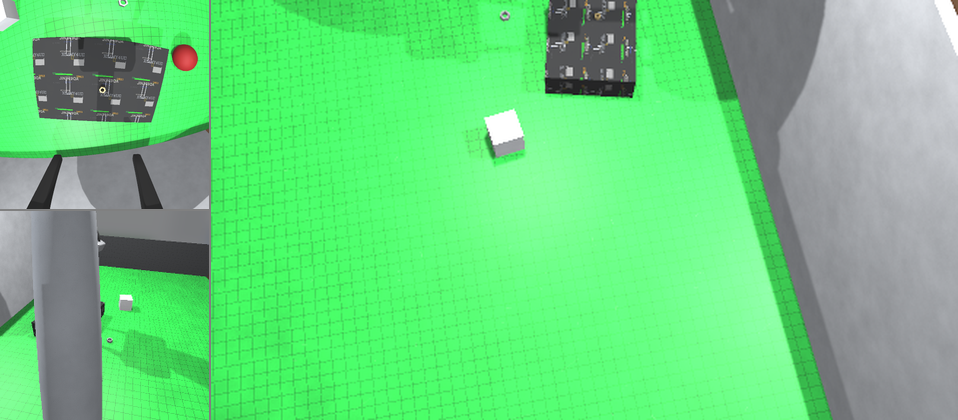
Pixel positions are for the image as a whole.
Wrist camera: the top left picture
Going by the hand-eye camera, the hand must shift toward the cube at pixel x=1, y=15 up.
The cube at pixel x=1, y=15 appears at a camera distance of 145 millimeters.
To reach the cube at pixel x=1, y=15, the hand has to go left.
